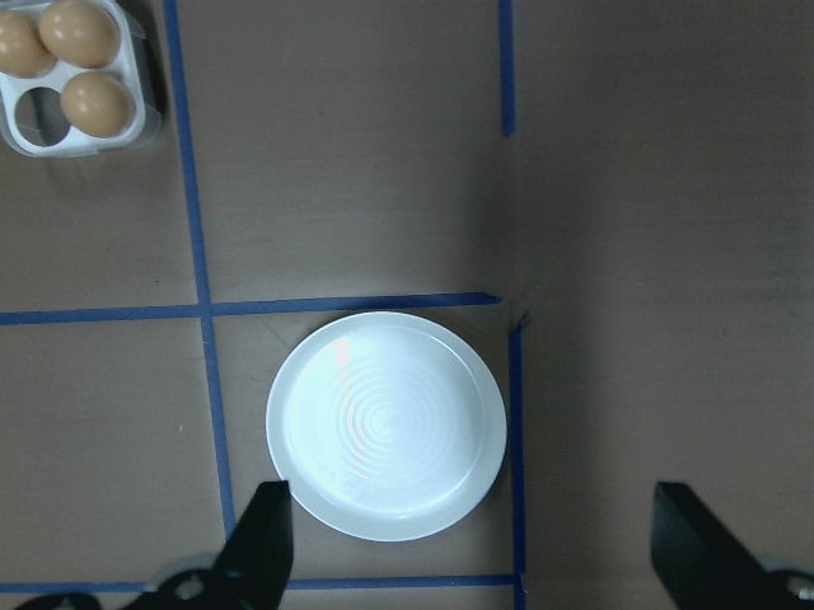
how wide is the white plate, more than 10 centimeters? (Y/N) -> Y
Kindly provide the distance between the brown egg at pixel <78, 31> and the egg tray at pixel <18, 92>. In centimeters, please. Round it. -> 7 centimeters
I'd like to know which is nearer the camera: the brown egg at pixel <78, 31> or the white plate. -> the brown egg
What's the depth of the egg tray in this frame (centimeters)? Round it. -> 40 centimeters
